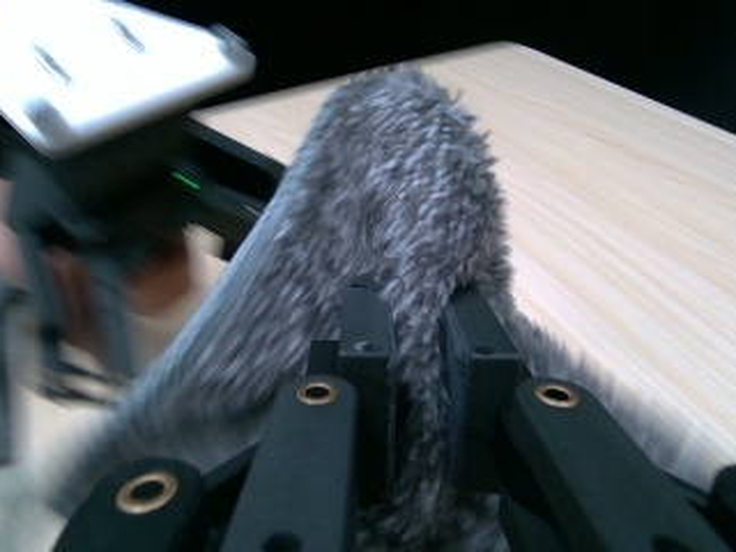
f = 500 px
Input: What's the distance to point (35,433) from the camera position?
(a) 17.0 inches
(b) 9.8 inches
Output: b
Input: Find the depth of point (592,355).
(a) 11.1 inches
(b) 5.2 inches
(c) 2.4 inches
(d) 23.8 inches
Output: a
Input: If I'm looking through this camera, how far away is the grey furry cloth seen at (387,219)?
(a) 3.8 inches
(b) 0.6 inches
(c) 1.1 inches
(d) 2.0 inches
Output: a
Input: Between point (631,251) and point (136,143), which is at greater depth?
(a) point (631,251)
(b) point (136,143)
Output: a
Input: What's the camera's distance to point (24,125)?
(a) 5.0 inches
(b) 3.2 inches
Output: a
Input: Is point (17,323) in excess of 20 inches from the lens?
(a) Yes
(b) No
Output: b
